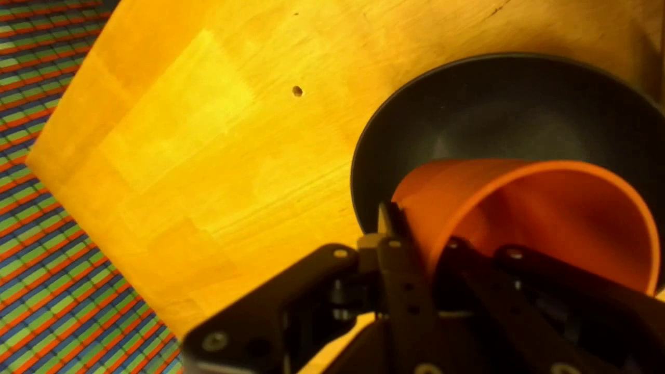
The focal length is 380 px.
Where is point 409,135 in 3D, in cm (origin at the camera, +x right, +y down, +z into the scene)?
(5.0, -3.6, 25.4)

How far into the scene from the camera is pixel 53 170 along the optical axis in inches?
22.84

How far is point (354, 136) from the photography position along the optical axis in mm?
305

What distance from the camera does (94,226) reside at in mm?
612

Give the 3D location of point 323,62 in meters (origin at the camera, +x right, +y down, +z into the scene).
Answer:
(-0.008, -0.094, 0.283)

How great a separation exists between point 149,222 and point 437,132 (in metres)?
0.42

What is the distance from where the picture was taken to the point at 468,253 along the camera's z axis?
0.12 meters

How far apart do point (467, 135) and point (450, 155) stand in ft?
0.06

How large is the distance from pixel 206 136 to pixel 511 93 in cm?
28.1

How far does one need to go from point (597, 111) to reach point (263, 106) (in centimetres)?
24.1

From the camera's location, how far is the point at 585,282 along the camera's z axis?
0.348 ft

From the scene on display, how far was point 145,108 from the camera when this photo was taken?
0.41 metres

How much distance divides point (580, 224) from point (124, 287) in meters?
0.72

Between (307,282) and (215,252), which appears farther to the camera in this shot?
(215,252)

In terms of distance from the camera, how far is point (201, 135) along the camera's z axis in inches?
15.19

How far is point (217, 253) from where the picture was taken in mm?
485

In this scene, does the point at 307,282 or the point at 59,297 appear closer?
the point at 307,282

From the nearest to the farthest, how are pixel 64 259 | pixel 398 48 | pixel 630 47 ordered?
1. pixel 630 47
2. pixel 398 48
3. pixel 64 259

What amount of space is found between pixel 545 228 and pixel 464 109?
4.20 inches

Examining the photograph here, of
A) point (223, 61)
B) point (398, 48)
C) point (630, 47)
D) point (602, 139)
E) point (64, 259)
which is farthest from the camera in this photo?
point (64, 259)

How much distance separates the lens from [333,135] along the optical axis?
0.31 metres

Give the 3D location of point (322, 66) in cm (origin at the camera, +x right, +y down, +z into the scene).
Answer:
(-0.8, -9.2, 28.6)

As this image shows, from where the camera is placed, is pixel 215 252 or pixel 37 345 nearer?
pixel 215 252
